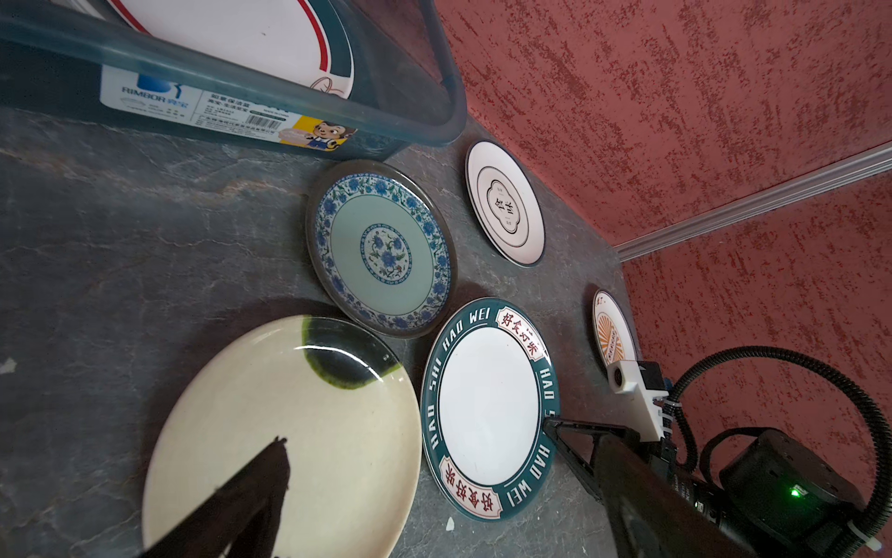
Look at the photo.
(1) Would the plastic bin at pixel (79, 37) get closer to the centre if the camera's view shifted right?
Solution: no
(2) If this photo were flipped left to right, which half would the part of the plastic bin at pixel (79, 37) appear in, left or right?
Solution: right
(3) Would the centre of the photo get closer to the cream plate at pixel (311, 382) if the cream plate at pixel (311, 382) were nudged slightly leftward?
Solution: no
